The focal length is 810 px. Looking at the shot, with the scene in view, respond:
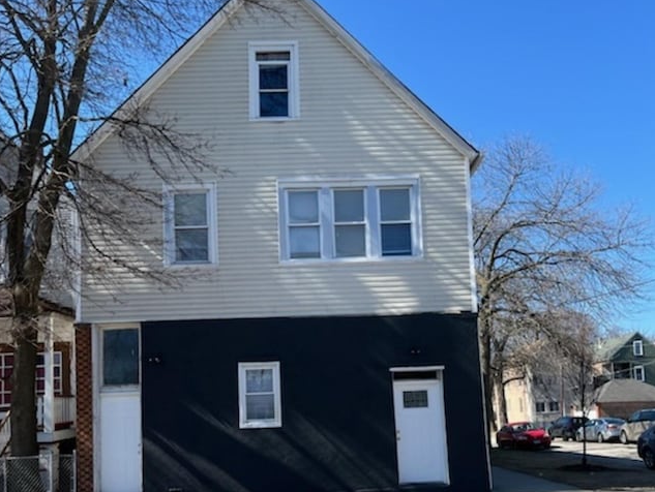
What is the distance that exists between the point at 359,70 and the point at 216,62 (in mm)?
3067

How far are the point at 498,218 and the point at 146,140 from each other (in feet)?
59.1

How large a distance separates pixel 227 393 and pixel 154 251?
3249 mm

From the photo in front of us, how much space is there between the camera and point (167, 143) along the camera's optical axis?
1561cm

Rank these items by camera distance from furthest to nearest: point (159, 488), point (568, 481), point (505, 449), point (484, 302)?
point (505, 449), point (484, 302), point (568, 481), point (159, 488)

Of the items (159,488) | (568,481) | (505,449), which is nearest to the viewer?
(159,488)

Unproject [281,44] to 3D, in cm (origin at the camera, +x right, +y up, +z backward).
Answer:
(-98, 434, -1737)

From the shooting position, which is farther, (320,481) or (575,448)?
(575,448)

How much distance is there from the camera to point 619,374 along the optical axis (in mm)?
73990

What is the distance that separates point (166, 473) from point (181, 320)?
3.03 metres

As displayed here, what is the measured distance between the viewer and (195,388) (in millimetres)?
16207

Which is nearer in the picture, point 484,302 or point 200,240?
point 200,240

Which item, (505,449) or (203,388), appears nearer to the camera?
(203,388)

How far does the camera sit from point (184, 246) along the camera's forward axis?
16736 millimetres

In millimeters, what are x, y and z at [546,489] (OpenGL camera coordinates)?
(4672, -5189, -17157)

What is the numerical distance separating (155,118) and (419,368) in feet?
25.0

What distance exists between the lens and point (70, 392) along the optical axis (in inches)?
830

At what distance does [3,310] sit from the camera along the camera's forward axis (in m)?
17.0

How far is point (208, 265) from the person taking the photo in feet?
54.1

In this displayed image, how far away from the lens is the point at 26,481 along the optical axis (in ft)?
50.3

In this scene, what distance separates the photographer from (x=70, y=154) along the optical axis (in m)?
16.0

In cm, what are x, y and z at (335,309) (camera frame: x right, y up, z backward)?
(17, -131, -1656)

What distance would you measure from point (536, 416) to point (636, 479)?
199 feet
